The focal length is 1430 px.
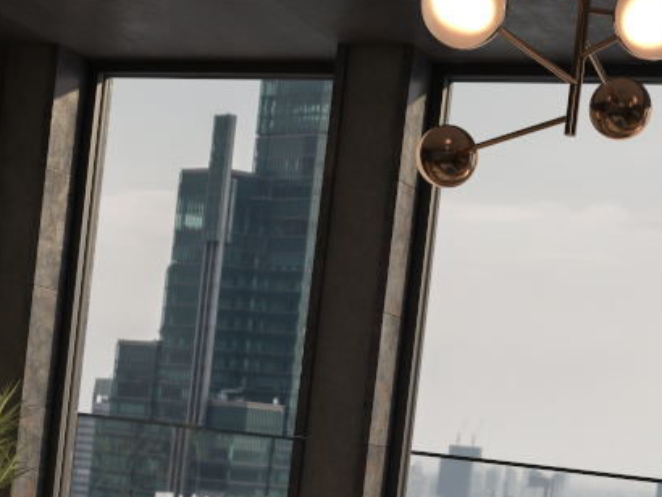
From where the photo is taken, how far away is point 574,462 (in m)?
6.26

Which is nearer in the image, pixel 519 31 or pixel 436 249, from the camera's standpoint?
pixel 519 31

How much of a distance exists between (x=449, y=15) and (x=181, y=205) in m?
4.32

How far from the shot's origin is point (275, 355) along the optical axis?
23.0 feet

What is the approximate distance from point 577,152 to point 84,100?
264cm

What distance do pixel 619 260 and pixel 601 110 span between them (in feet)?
6.73

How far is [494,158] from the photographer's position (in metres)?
6.68

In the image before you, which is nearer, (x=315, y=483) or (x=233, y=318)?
(x=315, y=483)

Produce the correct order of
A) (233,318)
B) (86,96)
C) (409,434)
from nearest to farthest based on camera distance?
(409,434) → (233,318) → (86,96)

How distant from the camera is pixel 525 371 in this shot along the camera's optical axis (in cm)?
644

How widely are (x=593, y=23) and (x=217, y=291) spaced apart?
233 cm

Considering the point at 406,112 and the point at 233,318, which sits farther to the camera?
the point at 233,318

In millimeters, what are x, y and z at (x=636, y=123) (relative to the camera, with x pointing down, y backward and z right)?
(-375, -4388, 927)

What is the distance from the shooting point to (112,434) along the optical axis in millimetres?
7319

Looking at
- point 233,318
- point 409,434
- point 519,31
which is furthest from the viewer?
point 233,318

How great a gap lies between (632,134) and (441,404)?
8.03 ft

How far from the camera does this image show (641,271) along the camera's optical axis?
6.29 metres

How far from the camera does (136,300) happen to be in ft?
24.2

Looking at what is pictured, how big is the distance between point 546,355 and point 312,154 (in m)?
1.56

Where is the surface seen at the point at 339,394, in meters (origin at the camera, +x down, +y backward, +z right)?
(0.66, -6.52, 0.04)

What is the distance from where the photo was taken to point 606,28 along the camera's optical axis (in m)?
6.01

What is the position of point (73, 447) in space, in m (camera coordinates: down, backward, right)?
(1.03, -7.41, -1.33)

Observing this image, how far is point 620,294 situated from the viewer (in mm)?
6309
